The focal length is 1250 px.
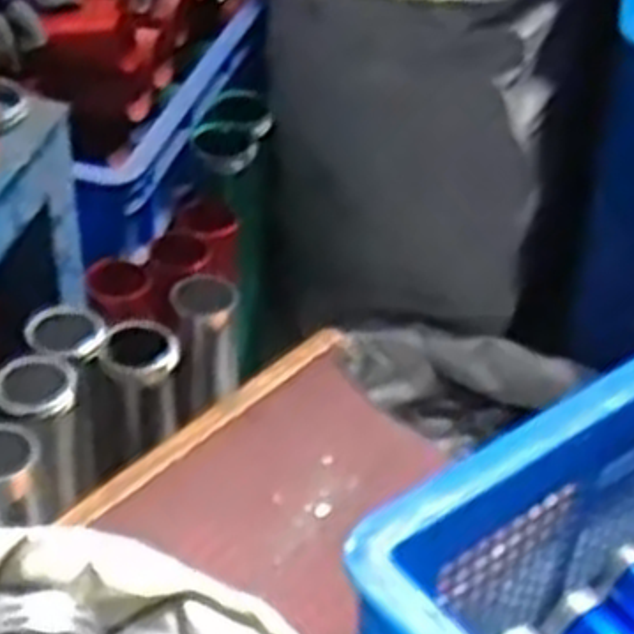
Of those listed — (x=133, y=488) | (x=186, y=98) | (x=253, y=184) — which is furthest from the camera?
(x=253, y=184)

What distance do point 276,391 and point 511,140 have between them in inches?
16.96

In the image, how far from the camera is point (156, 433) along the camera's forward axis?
0.99 m

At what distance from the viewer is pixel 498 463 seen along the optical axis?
69.8cm

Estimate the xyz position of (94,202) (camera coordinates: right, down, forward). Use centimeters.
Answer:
(-18.7, -9.6, 104.7)

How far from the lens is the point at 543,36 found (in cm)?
123.1

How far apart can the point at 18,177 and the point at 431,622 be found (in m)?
0.46

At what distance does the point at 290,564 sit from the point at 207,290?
24.3cm

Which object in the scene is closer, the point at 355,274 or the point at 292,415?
the point at 292,415

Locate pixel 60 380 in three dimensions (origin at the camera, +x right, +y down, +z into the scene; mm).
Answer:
(-192, 47, 938)

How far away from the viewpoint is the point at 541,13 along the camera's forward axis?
123.9 cm

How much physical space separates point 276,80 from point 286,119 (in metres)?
0.04

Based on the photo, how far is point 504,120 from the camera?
1.25 meters

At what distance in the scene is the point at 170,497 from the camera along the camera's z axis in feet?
2.98

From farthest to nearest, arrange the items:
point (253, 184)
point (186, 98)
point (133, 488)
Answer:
point (253, 184) → point (186, 98) → point (133, 488)

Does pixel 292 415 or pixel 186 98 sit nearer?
pixel 292 415

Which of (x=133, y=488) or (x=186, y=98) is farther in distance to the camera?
(x=186, y=98)

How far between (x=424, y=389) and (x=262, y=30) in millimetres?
418

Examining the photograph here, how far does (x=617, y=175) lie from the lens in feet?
3.98

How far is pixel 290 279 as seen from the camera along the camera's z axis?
4.615 feet

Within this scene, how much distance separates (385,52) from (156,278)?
15.13 inches

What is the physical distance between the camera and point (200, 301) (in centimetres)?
102.0

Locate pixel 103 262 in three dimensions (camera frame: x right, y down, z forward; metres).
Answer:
(-0.177, -0.046, 1.038)
